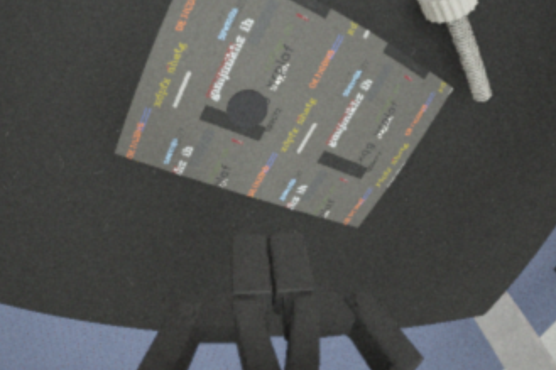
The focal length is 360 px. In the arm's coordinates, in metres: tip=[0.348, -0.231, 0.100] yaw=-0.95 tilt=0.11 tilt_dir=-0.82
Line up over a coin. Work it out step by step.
Coin: pixel (247, 108)
Where the gripper would land: (229, 111)
Error right in the image ≈ 0.011 m
Error up in the image ≈ 0.001 m
Image right, in the arm's axes = (cos(yaw), sin(yaw)) = (cos(-0.95), sin(-0.95)) = (0.582, -0.813)
Image up, in the arm's axes = (-sin(yaw), cos(yaw)) = (0.813, 0.582)
Move = error right * image right + error up * image up = 0.011 * (0.582, -0.813) + 0.001 * (0.813, 0.582) = (0.007, -0.008) m
Target = tip + move = (0.348, -0.231) + (0.007, -0.008) = (0.355, -0.239) m
Distance to move = sqrt(0.007^2 + (-0.008)^2) = 0.011 m
Lined up before moving (within 0.02 m)? 0.011 < 0.02, so yes
